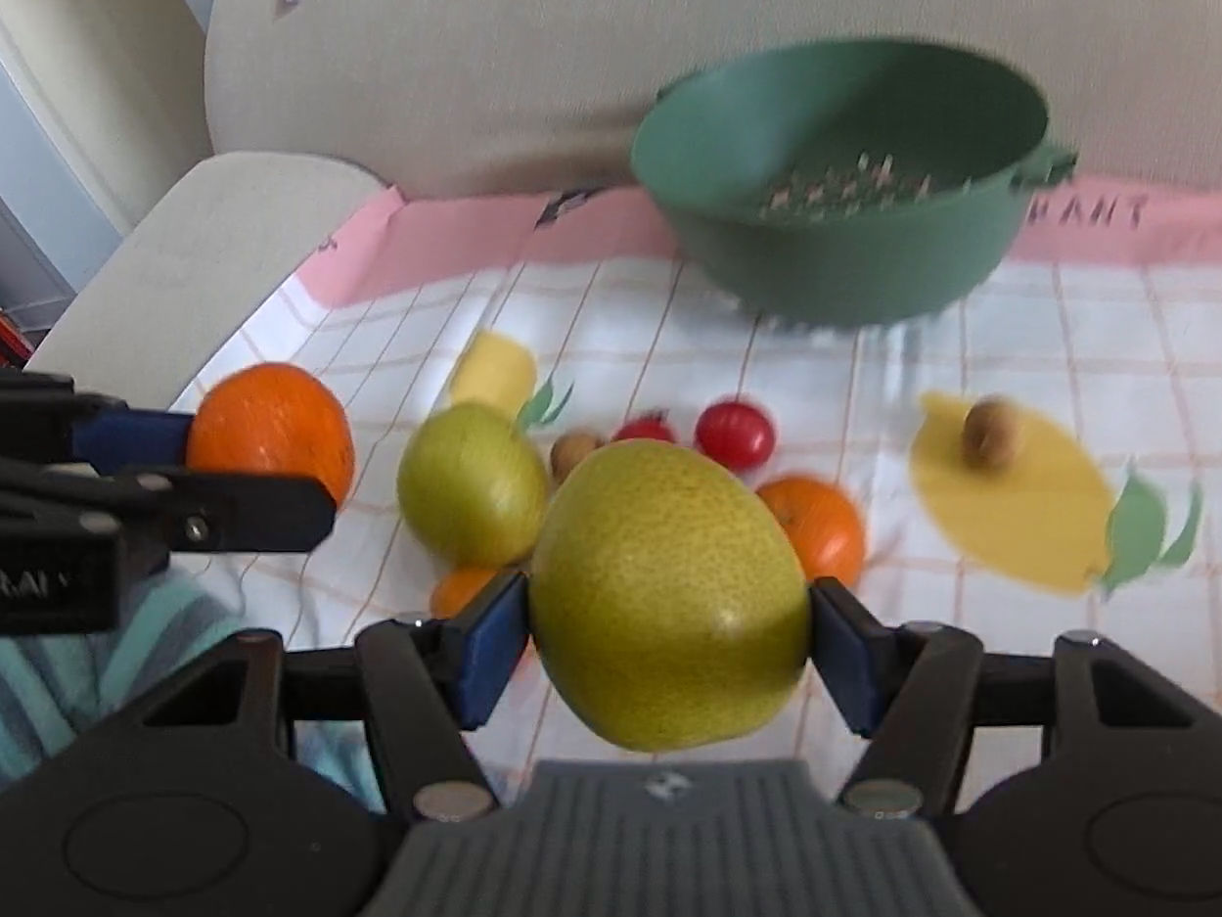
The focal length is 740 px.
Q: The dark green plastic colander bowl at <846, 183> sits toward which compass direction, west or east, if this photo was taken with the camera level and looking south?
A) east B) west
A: B) west
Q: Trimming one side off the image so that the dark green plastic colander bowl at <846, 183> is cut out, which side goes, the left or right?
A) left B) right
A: B) right
